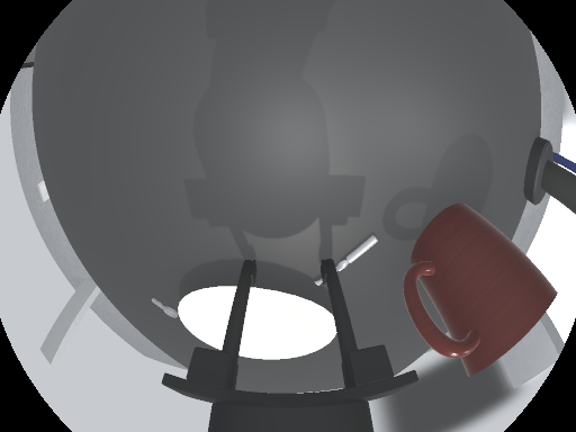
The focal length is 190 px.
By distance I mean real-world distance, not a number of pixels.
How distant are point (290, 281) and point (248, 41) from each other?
6.48 inches

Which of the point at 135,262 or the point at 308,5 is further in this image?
the point at 135,262

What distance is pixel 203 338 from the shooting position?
6.89 inches

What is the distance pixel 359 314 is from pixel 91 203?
0.293 meters

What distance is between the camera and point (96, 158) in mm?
91

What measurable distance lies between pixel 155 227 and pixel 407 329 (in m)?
0.339

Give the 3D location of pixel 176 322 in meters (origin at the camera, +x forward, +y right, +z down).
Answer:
(0.194, -0.149, 0.141)

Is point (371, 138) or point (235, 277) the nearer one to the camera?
point (371, 138)

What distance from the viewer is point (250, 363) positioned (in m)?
0.262

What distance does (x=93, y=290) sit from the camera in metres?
1.357

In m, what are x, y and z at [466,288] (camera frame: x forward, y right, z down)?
(0.072, 0.106, 0.043)

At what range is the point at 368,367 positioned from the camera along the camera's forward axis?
0.184 ft

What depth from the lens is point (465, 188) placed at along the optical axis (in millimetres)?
105

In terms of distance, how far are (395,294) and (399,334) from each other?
137 mm

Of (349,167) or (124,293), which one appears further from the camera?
(124,293)

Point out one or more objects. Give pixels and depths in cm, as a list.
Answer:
- plate (262,322): 17.2 cm
- key (167,308): 17.3 cm
- mug (469,285): 7.0 cm

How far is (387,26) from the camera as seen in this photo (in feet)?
0.189

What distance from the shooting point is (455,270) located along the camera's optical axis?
0.084 m
